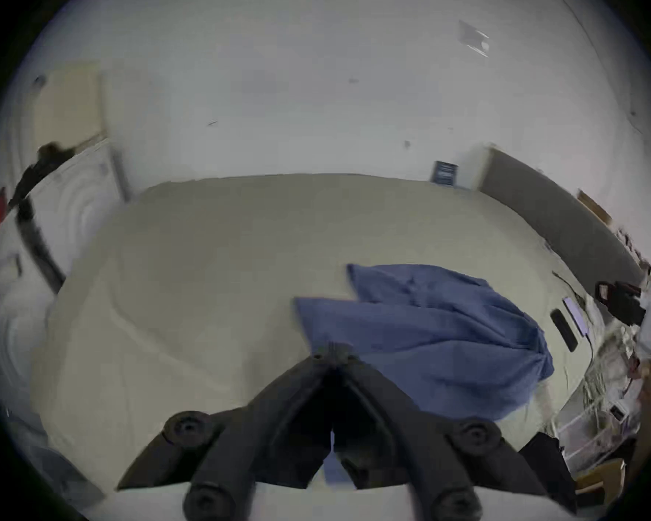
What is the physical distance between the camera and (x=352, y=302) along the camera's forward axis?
15.11 inches

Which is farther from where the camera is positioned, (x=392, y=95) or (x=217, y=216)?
(x=392, y=95)

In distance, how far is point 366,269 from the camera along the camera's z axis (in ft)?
1.470

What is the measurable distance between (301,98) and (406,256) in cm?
82.2

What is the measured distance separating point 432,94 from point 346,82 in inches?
18.27

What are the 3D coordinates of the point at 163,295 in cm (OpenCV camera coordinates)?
(-35.4, 7.7, 36.3)

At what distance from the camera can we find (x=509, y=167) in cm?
79.2

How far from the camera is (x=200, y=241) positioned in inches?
20.03

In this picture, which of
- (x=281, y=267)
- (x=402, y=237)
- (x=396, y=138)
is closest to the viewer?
(x=281, y=267)

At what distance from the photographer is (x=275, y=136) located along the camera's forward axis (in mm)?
854

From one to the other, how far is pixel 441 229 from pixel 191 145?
1175 millimetres

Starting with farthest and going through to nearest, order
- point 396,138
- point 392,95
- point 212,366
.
point 396,138 → point 392,95 → point 212,366

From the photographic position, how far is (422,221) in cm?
66.6

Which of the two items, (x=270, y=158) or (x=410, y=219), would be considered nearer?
(x=410, y=219)

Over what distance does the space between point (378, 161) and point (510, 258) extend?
78.7 centimetres

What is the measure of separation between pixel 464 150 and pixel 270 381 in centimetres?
144.4

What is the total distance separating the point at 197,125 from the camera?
0.739 meters

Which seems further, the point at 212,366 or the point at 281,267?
the point at 281,267

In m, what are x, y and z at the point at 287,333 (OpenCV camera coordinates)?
(-0.066, 0.124, 0.339)

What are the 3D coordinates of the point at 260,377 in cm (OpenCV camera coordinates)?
(-10.0, 17.7, 27.7)

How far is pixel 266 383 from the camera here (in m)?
0.271

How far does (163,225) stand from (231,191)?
32.2 centimetres

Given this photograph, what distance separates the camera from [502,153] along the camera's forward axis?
2.705 ft
